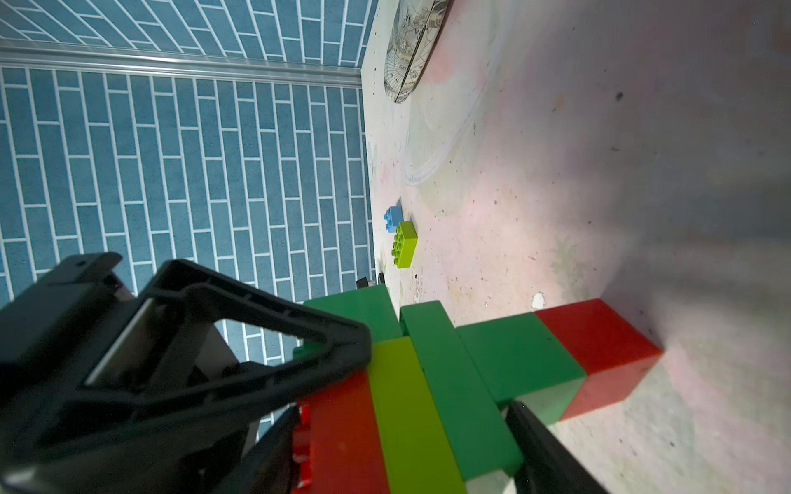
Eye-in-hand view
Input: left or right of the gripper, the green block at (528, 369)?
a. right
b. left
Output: a
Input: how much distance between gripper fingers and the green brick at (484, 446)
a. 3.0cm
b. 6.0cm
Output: a
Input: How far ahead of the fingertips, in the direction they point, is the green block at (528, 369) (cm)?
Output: 0.9cm
